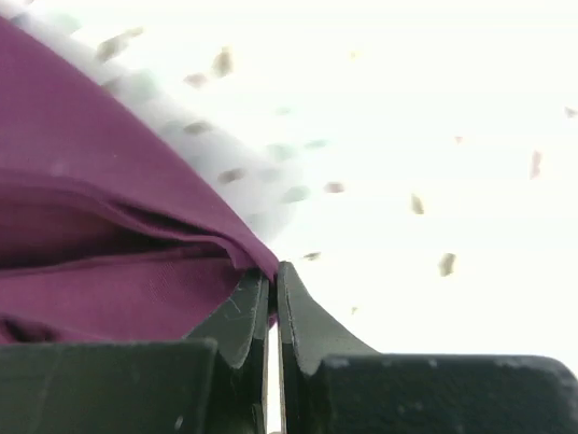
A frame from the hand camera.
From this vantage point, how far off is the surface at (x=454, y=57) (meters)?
0.248 meters
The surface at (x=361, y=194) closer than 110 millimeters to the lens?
No
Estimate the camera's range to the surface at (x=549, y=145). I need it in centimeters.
26.0 centimeters
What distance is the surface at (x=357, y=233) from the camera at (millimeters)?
270 millimeters
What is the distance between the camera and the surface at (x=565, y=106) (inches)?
10.0 inches
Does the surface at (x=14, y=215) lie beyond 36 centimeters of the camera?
No
